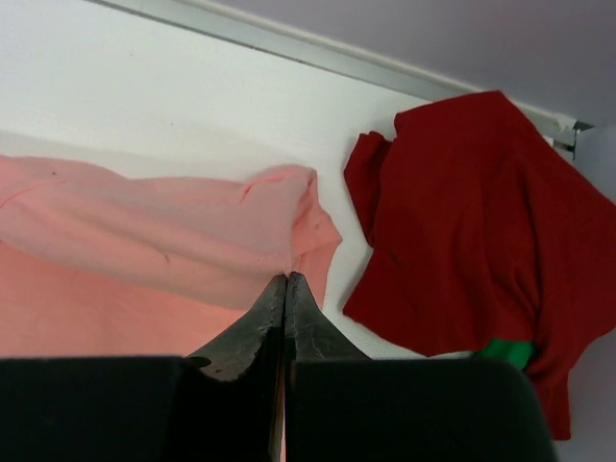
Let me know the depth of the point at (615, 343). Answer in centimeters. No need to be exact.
About 42 centimeters from the camera.
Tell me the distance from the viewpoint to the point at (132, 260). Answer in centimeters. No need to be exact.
The point at (132, 260) sits about 27 centimeters away.
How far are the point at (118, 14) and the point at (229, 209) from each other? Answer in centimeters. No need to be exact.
I get 20 centimeters.
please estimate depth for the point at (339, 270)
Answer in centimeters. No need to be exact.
38 centimeters or so.
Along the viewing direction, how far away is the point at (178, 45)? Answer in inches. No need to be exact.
Depth: 14 inches.
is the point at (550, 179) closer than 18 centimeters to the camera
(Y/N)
N
